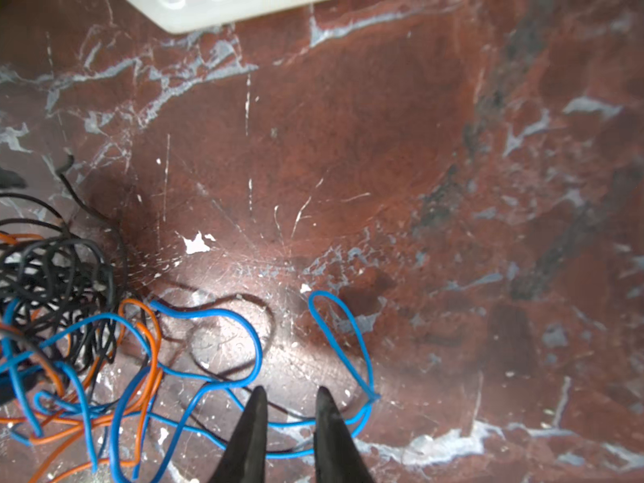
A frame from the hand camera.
What depth does the camera see pixel (304, 402) at? A rough figure will do. Tell me briefly. -> Approximately 12cm.
From the camera, how far is pixel (433, 309)? A rough figure will do. Tell me briefly. -> 11cm or so.
Work out how far pixel (475, 339) is from the camera's viewpoint. A rough figure will do. Tell me briefly. -> Depth: 11cm.
Is pixel (497, 296) out past 24cm from the camera? -> No
Roughly how far is pixel (497, 296) from pixel (304, 402) in the actual scene? A rough figure will do. Tell me briefly. -> About 9cm.
How far is pixel (475, 339) to pixel (433, 309)? A rough figure will do. Tell me briefly. -> About 2cm apart.
Depth to pixel (585, 450), please. A rough figure will do. Tell me briefly. -> 12cm from the camera.
